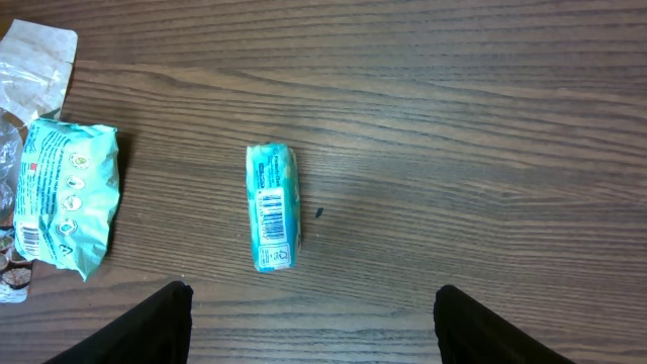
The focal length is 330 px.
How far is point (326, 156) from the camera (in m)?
0.239
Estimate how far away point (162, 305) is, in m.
0.078
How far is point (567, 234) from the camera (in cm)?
21.8
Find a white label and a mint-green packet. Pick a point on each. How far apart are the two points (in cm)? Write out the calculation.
White label: pixel (270, 206), depth ≈ 19.1 cm
Mint-green packet: pixel (273, 173), depth ≈ 19.1 cm
Difference across the image ≈ 1.9 cm
Depth difference = 19.1 - 19.1 = 0.0 cm
Total distance = √(difference across the image² + depth difference²) = √(1.9² + 0.0²) = 1.9 cm
